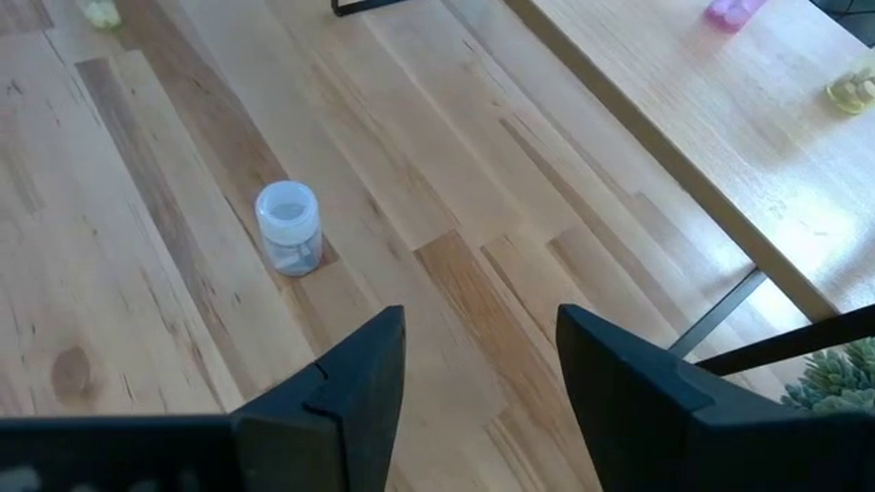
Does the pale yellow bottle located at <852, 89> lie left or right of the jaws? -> right
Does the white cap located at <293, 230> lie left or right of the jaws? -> left
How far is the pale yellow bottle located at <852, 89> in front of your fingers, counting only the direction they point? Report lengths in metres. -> 0.149 m
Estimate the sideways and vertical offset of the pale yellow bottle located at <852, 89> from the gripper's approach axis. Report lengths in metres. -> 0.201 m to the right; 0.053 m up
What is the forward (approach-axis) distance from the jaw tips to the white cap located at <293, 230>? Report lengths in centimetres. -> 12.7 cm
